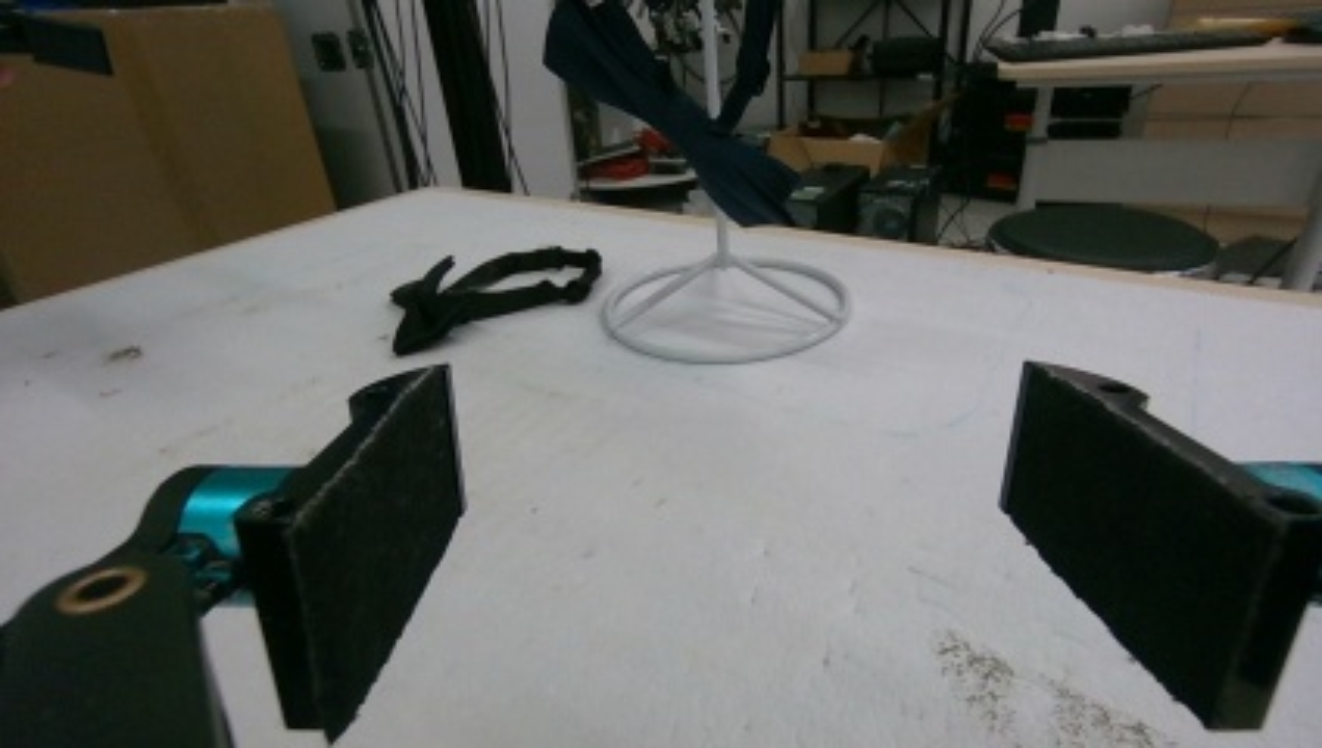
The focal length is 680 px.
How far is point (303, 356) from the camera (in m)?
0.370
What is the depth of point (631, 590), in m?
0.203
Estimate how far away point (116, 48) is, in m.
1.561
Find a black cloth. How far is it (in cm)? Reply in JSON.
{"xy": [600, 54], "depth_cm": 24.8}
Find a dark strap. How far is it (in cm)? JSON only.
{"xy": [438, 310], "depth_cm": 37.1}
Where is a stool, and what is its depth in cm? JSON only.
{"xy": [1117, 238], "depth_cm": 102.9}
